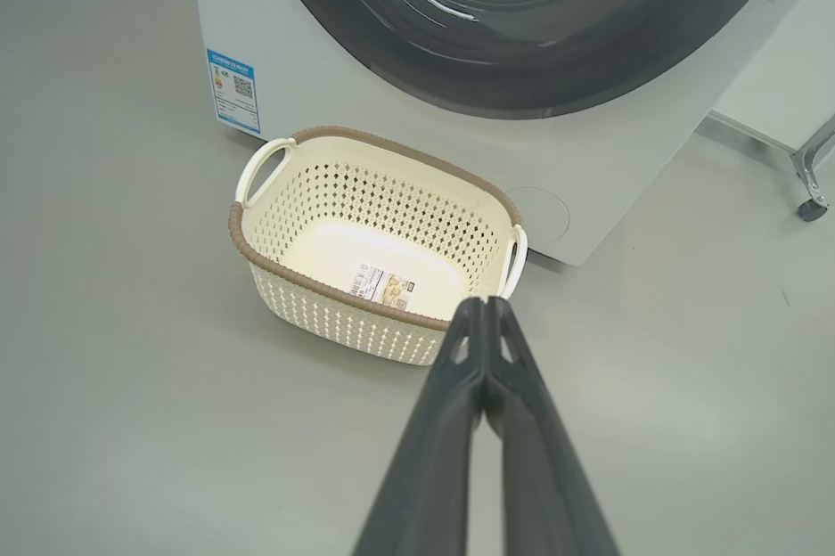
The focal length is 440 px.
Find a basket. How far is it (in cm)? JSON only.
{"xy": [449, 204], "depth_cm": 57.0}
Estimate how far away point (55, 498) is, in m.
0.34
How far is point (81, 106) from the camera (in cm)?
60.1
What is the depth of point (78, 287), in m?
0.46
